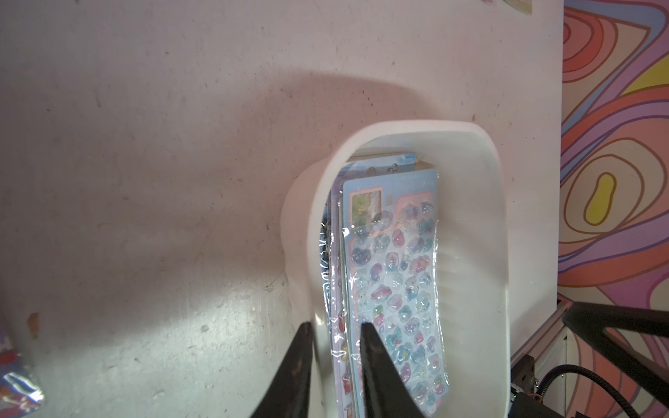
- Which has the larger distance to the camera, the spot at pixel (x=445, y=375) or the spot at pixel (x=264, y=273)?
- Probably the spot at pixel (x=445, y=375).
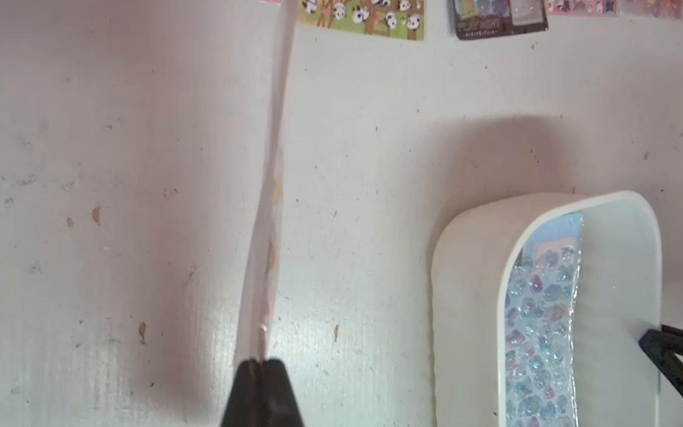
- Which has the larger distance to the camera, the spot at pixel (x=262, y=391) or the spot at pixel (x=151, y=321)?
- Probably the spot at pixel (x=151, y=321).
